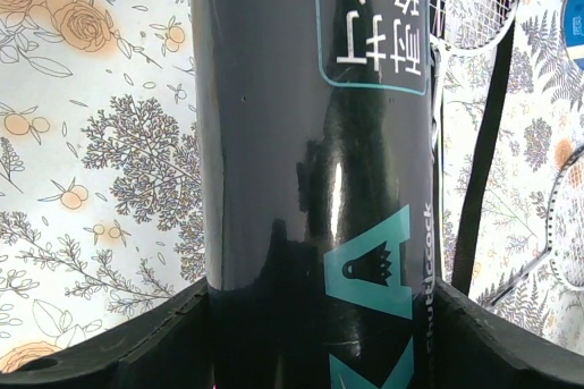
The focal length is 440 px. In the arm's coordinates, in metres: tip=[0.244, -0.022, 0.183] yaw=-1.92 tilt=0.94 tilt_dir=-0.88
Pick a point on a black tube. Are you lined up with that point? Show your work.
Black tube: pixel (316, 136)
Where the gripper would land if lowered vertically: (323, 286)
Gap right in the image ~ -0.029 m
Gap up in the image ~ 0.045 m
Image right, in the arm's axes = (cos(yaw), sin(yaw)) = (cos(-1.92), sin(-1.92)) = (-0.342, -0.940)
Image up, in the arm's axes = (-sin(yaw), cos(yaw)) = (0.940, -0.342)
Move = gap right * image right + gap up * image up = -0.029 * (-0.342, -0.940) + 0.045 * (0.940, -0.342) = (0.052, 0.012) m
Target = tip + move = (0.244, -0.022) + (0.052, 0.012) = (0.296, -0.010) m
Length of the move = sqrt(0.052**2 + 0.012**2) = 0.053 m
Lined up (within 0.02 m)? 0.053 >= 0.02, so no
